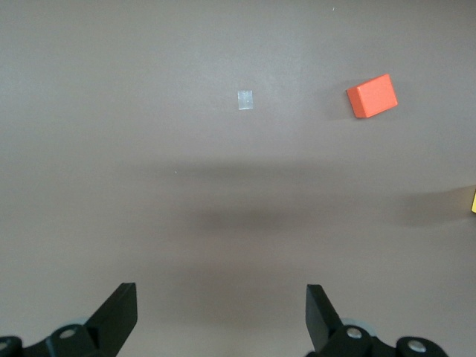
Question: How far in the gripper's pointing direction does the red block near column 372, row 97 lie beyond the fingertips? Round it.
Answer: 29 centimeters

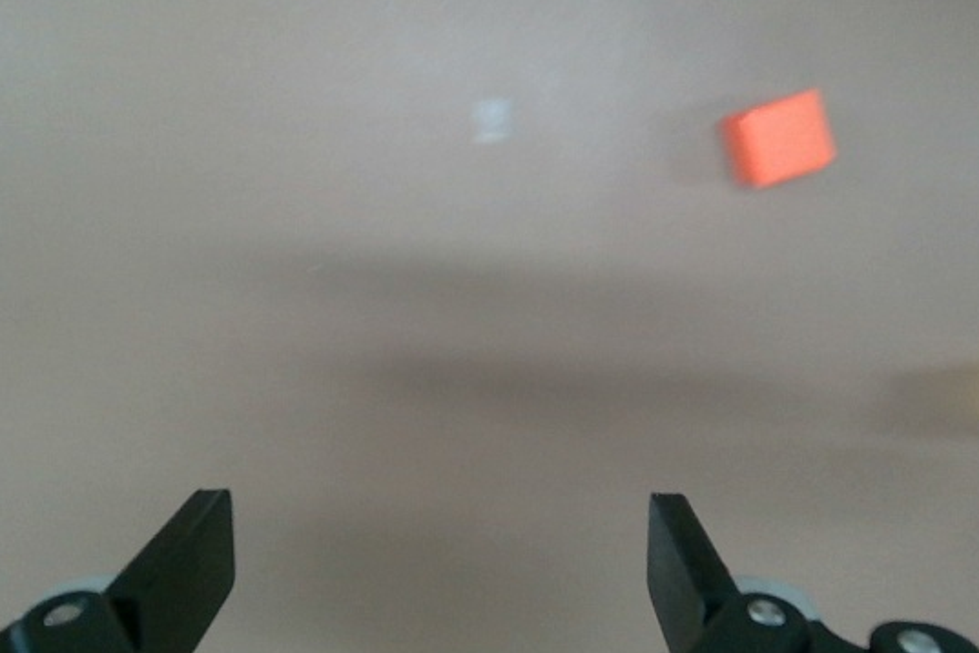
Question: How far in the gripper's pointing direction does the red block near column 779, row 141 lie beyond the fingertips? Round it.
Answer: 33 centimeters

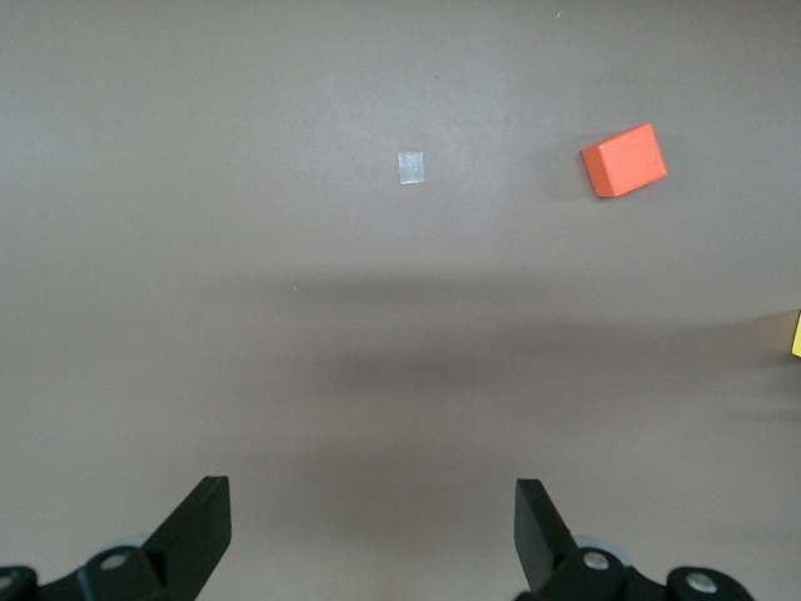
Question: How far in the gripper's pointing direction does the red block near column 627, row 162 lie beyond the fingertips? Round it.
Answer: 29 centimeters

